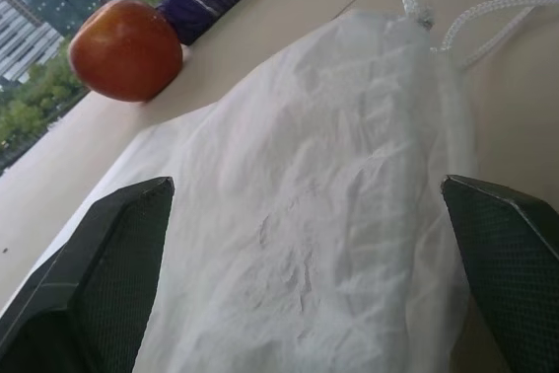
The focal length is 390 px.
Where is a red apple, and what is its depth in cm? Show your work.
Location: (124, 51)
Endpoints: (91, 88), (162, 16)
Size in pixels = √((162 − 91)² + (88 − 16)²) = 101 px
Physical size ≈ 9.0 cm
Distance = focal length × physical size / size in pixels = 390 × 9.0 / 101 = 34.8 cm
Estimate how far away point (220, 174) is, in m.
0.151
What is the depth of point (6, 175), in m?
0.553
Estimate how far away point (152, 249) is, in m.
0.084
